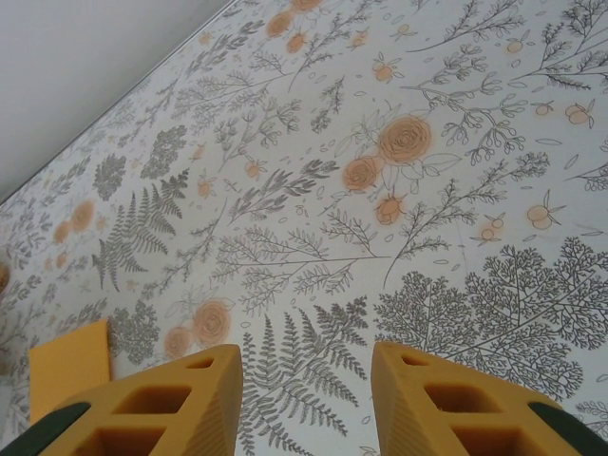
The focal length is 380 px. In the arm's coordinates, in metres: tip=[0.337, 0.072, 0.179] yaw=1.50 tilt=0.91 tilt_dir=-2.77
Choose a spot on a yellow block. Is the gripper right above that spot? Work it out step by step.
Yellow block: pixel (70, 365)
Where the gripper would land: (436, 360)
Offset right in the picture ≈ -0.362 m
Offset up in the picture ≈ -0.006 m
Picture right, in the arm's axes = (cos(yaw), sin(yaw)) = (cos(1.50), sin(1.50)) = (0.071, 0.997)
Picture up, in the arm's axes = (-sin(yaw), cos(yaw)) = (-0.997, 0.071)
Move = offset right × picture right + offset up × picture up = -0.362 × (0.071, 0.997) + (-0.006) × (-0.997, 0.071) = (-0.020, -0.361) m
Target = tip + move = (0.337, 0.072) + (-0.020, -0.361) = (0.317, -0.289) m
Length of the move = √((-0.020)² + (-0.361)²) = 0.362 m
Lined up (within 0.02 m)? 0.362 ≥ 0.02, so no
